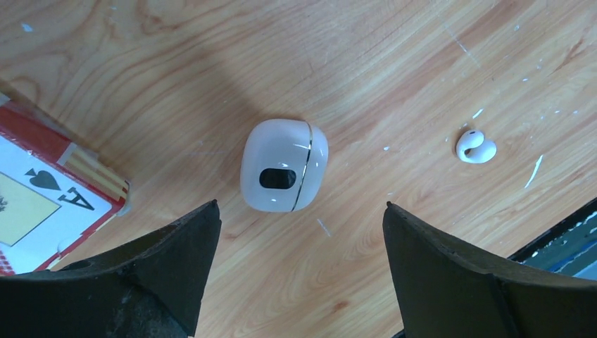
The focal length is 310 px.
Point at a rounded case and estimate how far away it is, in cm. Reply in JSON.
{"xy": [284, 174], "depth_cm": 15.6}
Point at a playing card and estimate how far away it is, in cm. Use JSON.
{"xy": [42, 204], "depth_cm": 12.9}
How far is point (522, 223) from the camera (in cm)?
30.4
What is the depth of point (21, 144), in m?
0.12
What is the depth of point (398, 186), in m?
0.22
